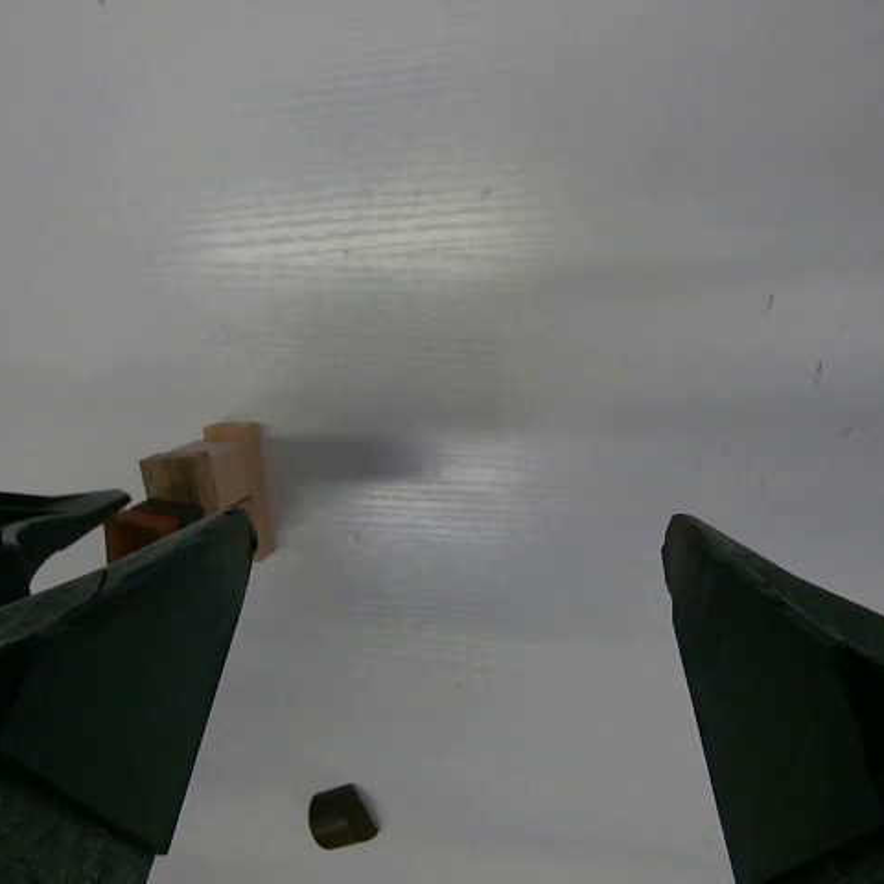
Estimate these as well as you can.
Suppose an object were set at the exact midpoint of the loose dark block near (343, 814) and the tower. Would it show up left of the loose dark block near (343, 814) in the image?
Yes.
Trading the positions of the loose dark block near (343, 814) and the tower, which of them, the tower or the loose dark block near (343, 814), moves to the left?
The loose dark block.
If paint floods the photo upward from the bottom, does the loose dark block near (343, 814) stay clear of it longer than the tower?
No.
